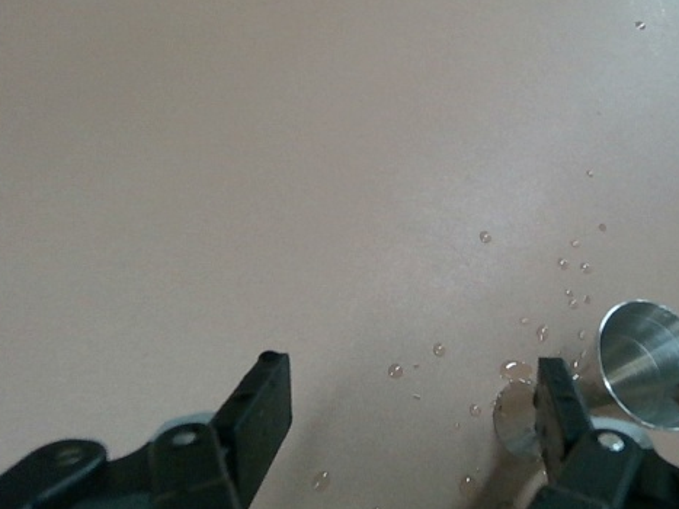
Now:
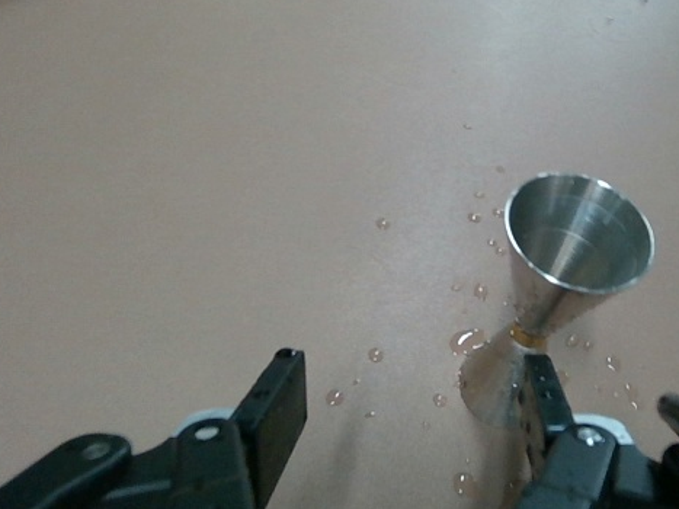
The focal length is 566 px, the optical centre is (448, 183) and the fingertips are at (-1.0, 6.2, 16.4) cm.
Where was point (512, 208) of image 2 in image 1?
[609, 319]
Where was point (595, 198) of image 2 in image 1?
out of view
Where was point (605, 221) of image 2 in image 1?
out of view
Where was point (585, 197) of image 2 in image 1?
[672, 332]
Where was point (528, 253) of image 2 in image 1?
[603, 347]
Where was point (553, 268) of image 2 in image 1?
[615, 372]
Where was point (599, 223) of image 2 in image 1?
[675, 361]
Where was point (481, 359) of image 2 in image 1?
[523, 395]
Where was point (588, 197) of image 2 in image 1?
[675, 333]
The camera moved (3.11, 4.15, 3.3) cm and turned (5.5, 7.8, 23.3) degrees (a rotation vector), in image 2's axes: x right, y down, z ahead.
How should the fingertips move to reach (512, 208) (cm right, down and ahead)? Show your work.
Same point in image 1: (609, 319)
Lens distortion: small
Corrected for the turn = (609, 319) rotated by (-5.5, -7.8, -23.3) degrees = (583, 311)
Parallax in y = 311 - 208 = 103 px
Pixels from centre = 311 - 183 = 128 px
Depth = (focal length * move down - pixels from centre * move ahead) / parallax = (566 * 4.15 - 128 * 3.3) / 103 = (2348.9 - 422.4) / 103 = 1926.5 / 103 = 18.7 cm
Right of the camera = (x - centre x) * depth / focal length = (512 - 448) * 18.7 / 566 = 2.1 cm
Down from the camera = (y - centre y) * depth / focal length = (208 - 183) * 18.7 / 566 = 0.8 cm
From the fingertips = (right, down, depth) - fingertips = (2.1, 0.8, 18.7) - (-1.0, 6.2, 16.4) = (3.1, -5.4, 2.3) cm
Would closing now pinch that exact spot? no
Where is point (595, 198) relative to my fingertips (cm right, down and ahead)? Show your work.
Same point in image 1: out of view, so can't triangulate
Estimated depth ~ 19.0 cm
Right of the camera = (x - centre x) * depth / focal length = (595 - 448) * 19.0 / 566 = 4.9 cm
Down from the camera = (y - centre y) * depth / focal length = (198 - 183) * 19.0 / 566 = 0.5 cm
From the fingertips = (right, down, depth) - fingertips = (4.9, 0.5, 19.0) - (-1.0, 6.2, 16.4) = (5.9, -5.7, 2.6) cm
Would closing now pinch that exact spot? no
